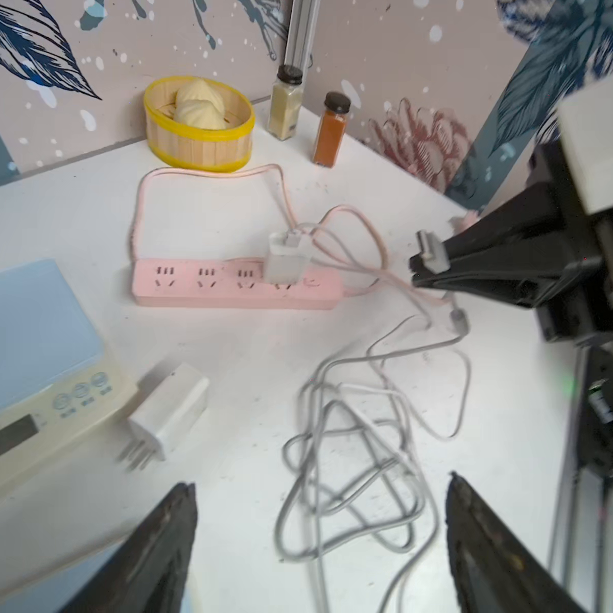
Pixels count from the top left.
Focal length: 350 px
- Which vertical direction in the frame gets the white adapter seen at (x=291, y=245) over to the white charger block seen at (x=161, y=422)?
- down
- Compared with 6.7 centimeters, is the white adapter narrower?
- yep
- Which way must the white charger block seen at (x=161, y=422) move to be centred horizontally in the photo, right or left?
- right
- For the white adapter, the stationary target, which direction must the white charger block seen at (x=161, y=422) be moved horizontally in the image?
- right
